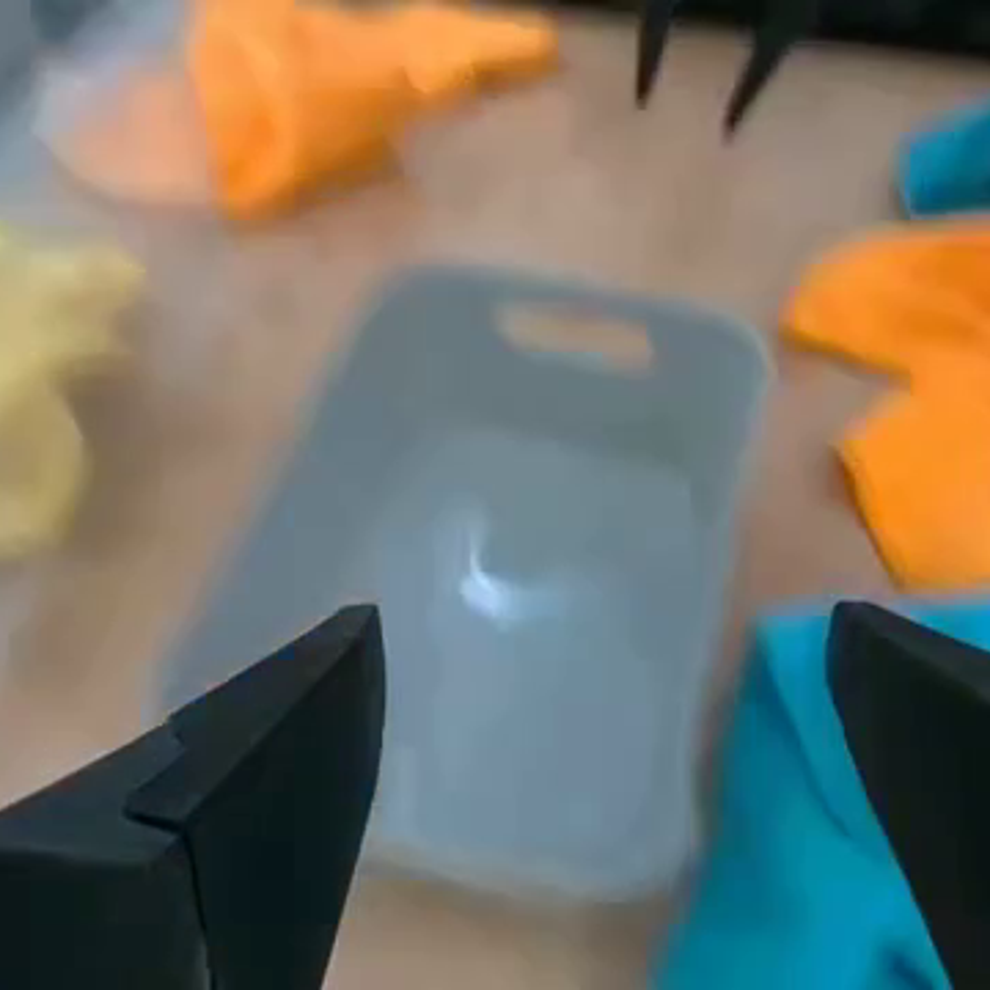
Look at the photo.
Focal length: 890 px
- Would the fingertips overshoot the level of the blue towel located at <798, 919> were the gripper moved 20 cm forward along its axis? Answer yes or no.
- yes
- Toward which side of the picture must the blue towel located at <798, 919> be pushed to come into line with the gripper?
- left
